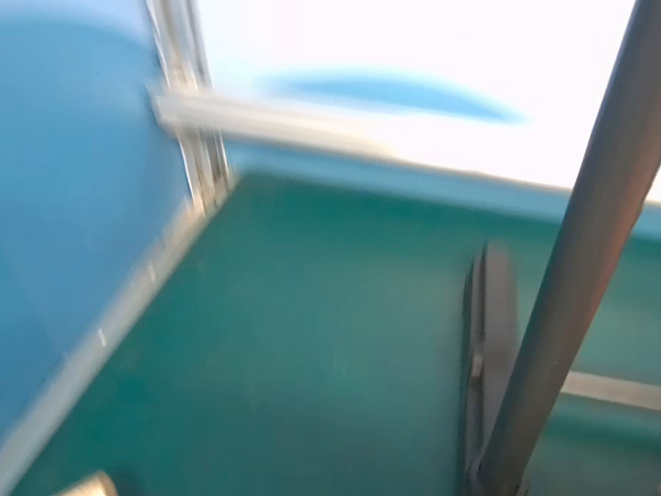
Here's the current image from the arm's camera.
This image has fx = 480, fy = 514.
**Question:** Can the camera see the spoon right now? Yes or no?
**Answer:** No

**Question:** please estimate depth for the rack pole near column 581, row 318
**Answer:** ~171 millimeters

